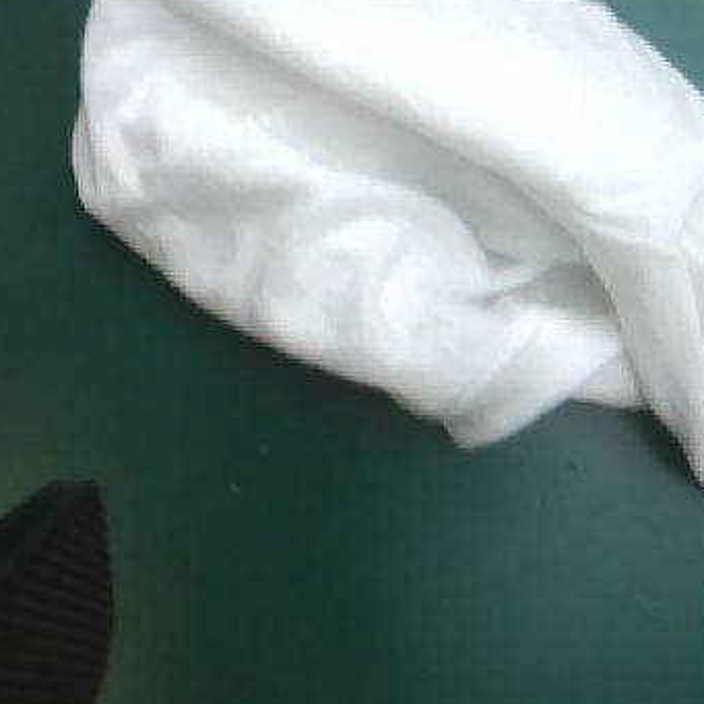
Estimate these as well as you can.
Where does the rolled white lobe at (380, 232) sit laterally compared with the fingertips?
Left 0.9 centimetres.
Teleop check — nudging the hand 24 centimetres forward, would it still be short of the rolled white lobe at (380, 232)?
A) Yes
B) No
B
